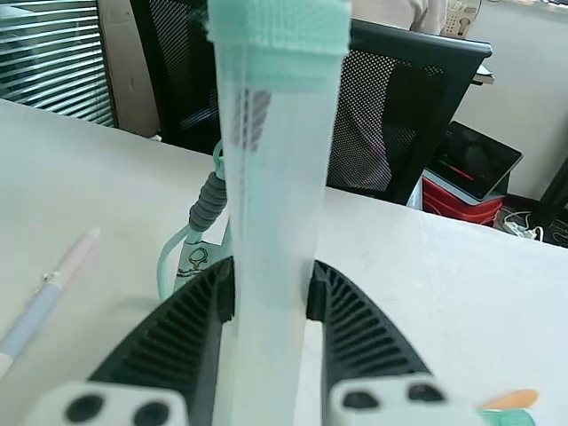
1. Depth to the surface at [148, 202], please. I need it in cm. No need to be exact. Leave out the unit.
34
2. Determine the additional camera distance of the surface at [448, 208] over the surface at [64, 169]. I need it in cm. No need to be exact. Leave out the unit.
96
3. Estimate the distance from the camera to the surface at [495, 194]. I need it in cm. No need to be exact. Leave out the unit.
138
